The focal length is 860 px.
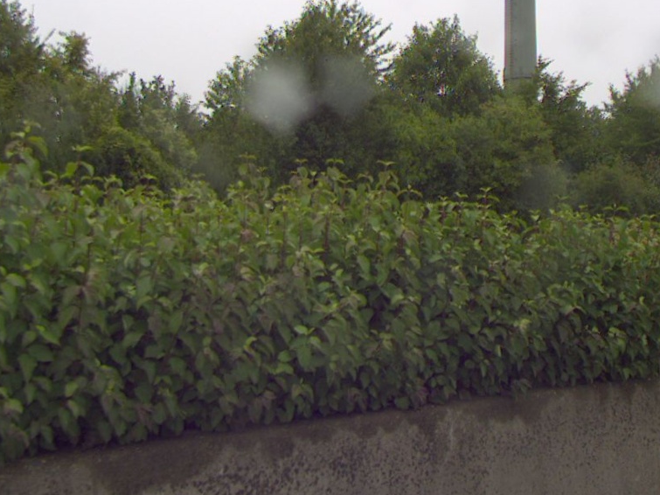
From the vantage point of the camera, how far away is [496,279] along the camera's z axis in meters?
3.26

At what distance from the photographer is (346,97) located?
29.1 meters

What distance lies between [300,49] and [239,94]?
6.29 metres

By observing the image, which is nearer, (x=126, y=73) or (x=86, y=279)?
(x=86, y=279)

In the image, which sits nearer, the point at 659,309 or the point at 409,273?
the point at 409,273

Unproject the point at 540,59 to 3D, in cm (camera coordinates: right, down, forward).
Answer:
(1072, -926, 4379)

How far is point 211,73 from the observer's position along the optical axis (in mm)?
33603

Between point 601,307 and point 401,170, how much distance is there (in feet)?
85.7

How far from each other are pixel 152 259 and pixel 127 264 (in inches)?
4.0

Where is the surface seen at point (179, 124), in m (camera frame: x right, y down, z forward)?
(-5.39, -4.24, 30.46)

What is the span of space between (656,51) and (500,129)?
1850cm

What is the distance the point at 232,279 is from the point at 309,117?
25.4 m

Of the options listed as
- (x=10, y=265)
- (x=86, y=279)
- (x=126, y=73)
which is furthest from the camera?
(x=126, y=73)

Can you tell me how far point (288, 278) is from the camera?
8.77 ft

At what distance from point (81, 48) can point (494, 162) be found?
1540 centimetres

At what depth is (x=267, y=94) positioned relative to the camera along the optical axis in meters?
28.0

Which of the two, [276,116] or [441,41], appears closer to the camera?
[276,116]

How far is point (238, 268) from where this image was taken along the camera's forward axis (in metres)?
2.69

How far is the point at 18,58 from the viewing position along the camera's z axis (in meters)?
28.8

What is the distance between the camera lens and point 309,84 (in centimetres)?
2731

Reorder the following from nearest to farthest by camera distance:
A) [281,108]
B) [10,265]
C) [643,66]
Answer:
1. [10,265]
2. [281,108]
3. [643,66]

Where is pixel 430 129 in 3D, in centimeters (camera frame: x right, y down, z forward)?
(344, -389, 2954)

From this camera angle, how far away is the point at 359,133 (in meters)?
30.0
